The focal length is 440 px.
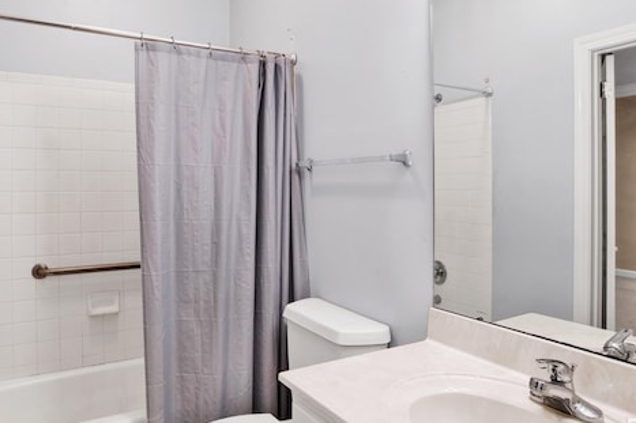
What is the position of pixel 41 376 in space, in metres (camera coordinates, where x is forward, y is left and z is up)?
(2.10, 1.34, -0.80)

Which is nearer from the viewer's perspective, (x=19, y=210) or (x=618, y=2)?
(x=618, y=2)

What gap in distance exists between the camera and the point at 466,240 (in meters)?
1.28

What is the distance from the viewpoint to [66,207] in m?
2.15

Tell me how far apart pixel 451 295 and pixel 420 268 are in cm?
13

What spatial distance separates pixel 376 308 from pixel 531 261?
22.7 inches

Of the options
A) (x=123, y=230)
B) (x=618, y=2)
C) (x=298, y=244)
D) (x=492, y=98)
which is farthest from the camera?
(x=123, y=230)

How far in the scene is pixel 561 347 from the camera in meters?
1.04

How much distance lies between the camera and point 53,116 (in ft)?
6.90

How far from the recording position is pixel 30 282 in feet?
6.84

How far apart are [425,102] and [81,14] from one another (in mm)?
1877

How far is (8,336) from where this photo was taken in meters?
2.04

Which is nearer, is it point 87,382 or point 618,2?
point 618,2

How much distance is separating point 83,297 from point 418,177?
181cm

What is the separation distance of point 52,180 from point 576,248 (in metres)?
2.19

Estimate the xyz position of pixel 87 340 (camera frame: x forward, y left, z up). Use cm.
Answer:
(224, 118, -66)

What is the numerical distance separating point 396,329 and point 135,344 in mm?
1552

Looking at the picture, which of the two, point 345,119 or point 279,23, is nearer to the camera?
point 345,119

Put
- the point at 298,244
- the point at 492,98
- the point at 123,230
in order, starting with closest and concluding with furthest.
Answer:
the point at 492,98, the point at 298,244, the point at 123,230

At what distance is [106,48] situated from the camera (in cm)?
224

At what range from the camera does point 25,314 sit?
2077 mm

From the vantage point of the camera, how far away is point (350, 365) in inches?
44.7

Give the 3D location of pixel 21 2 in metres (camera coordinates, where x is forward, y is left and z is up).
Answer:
(2.01, 1.45, 1.03)
